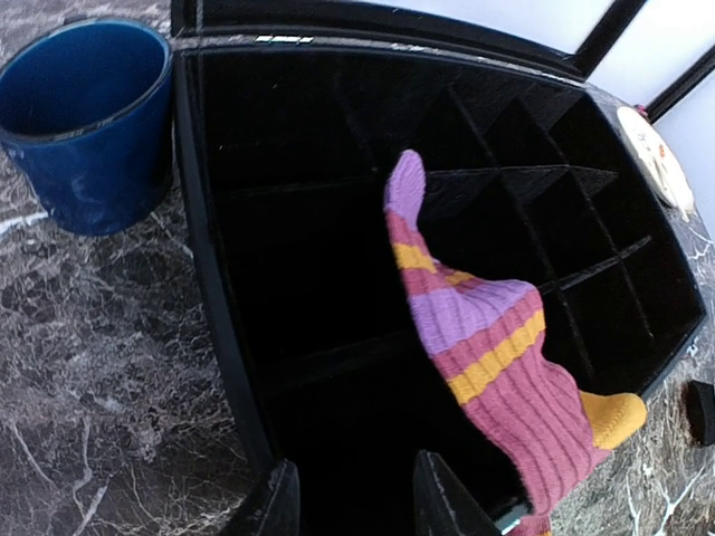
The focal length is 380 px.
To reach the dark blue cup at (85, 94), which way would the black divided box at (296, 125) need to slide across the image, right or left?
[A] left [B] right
A
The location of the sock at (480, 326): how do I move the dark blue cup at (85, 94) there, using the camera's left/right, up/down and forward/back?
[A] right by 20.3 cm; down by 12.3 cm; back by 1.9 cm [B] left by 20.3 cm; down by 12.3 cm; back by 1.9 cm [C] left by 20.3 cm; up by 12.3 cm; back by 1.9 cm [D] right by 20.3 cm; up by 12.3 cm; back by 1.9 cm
A
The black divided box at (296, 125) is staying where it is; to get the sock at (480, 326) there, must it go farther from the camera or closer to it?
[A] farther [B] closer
A
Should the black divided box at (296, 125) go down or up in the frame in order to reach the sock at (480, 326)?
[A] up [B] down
B
